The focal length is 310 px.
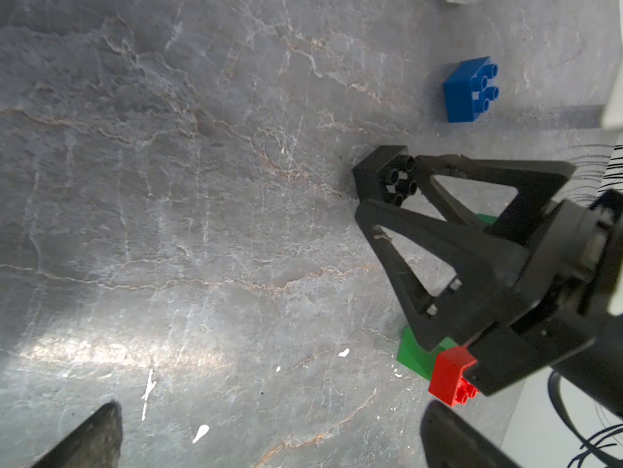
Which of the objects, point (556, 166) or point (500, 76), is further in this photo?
point (500, 76)

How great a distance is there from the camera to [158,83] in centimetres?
11.5

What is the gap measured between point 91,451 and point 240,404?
0.390 feet

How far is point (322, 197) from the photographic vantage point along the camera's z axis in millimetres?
190

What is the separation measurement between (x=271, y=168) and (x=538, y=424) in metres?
0.823

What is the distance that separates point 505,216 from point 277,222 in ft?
0.441

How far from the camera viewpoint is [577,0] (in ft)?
1.291

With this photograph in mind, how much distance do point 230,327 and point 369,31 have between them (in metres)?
0.177

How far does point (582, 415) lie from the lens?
667 mm

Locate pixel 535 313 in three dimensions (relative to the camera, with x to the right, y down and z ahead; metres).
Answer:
(0.088, 0.030, 0.137)

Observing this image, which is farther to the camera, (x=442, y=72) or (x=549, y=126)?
(x=549, y=126)

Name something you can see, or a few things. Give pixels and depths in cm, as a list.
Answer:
- blue brick (470,88): 24.1 cm

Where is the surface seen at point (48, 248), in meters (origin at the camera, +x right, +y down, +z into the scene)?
(-0.096, 0.005, 0.100)

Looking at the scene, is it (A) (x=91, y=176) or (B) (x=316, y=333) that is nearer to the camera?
(A) (x=91, y=176)

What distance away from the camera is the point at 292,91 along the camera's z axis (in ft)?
0.523

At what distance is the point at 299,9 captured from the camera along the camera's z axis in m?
0.152

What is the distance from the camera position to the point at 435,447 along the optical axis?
0.299 feet

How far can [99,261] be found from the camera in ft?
0.370
